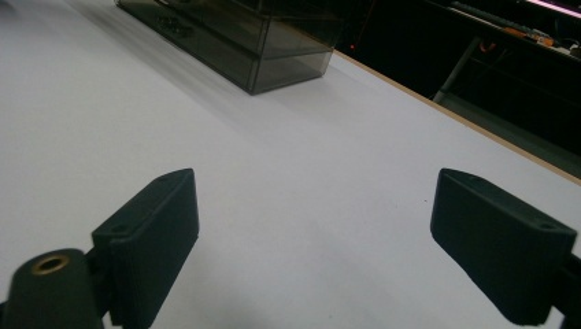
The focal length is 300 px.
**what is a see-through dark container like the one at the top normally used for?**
it's normally used for storing small things.

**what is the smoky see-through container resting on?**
on the white surface

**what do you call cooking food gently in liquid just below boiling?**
simmering

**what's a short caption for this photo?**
open gripper above a white tabletop

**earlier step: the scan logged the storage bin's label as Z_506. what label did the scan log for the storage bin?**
the scan logged the label as Z_506.

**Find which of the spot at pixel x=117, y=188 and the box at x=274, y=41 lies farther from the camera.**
The box at x=274, y=41

